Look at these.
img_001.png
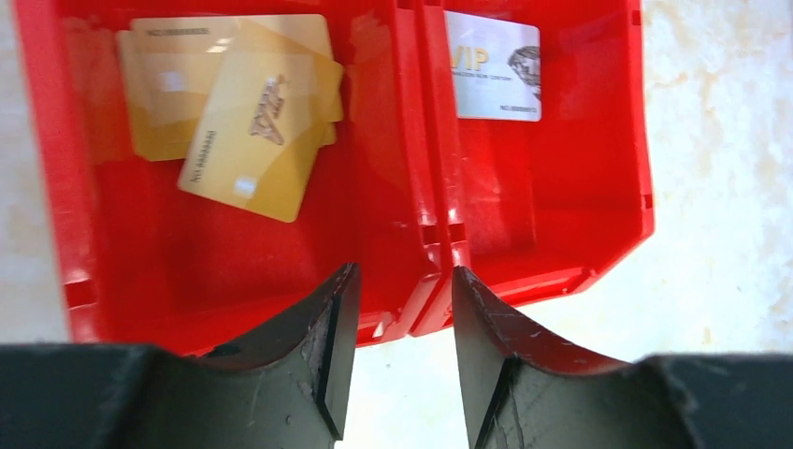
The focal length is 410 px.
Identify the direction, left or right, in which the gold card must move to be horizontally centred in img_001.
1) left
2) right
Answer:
2)
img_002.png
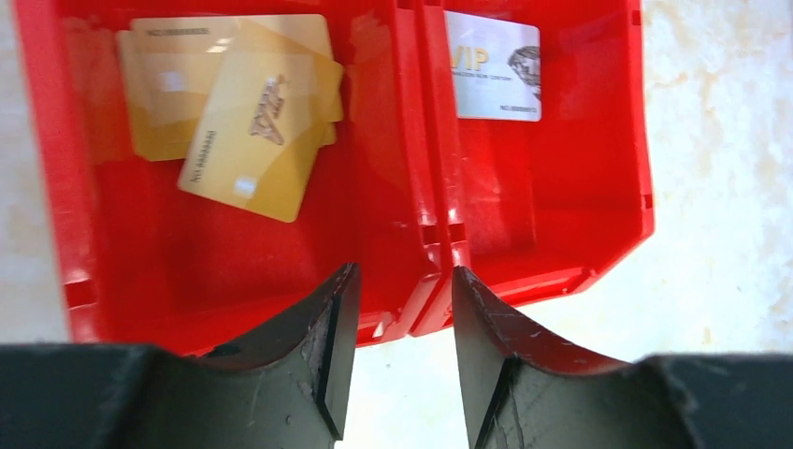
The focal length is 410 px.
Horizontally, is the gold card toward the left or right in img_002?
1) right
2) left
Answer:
2)
